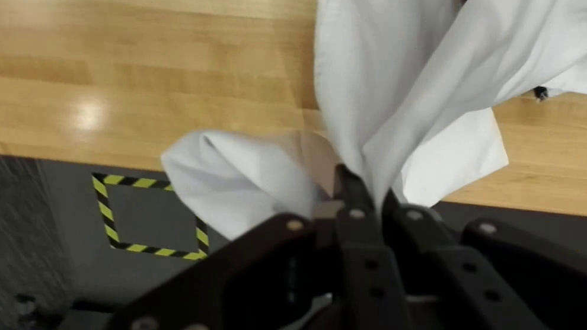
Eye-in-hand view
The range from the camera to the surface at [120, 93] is 0.41m.
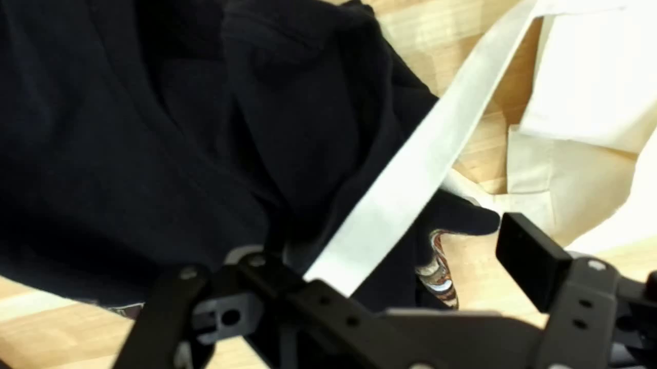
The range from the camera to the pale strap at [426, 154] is 0.16m.
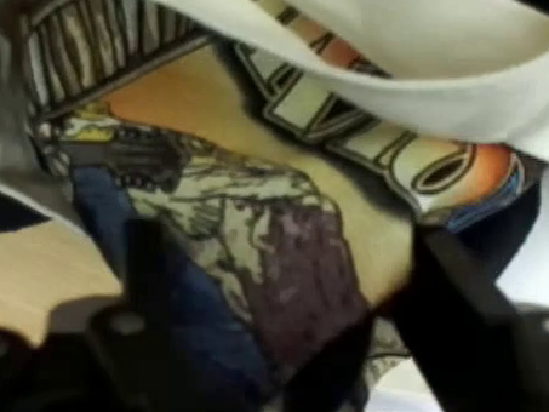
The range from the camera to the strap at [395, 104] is 0.16m.
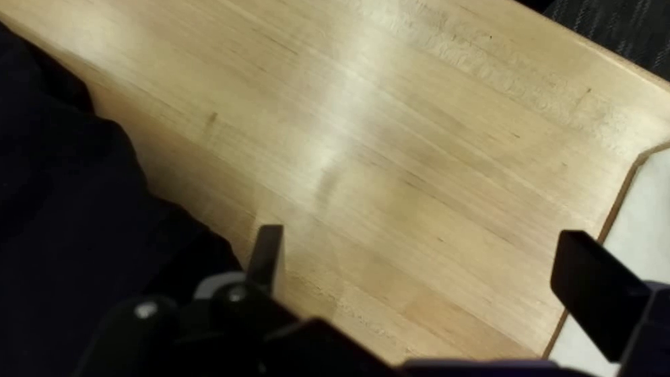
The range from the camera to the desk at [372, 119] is 0.32m.
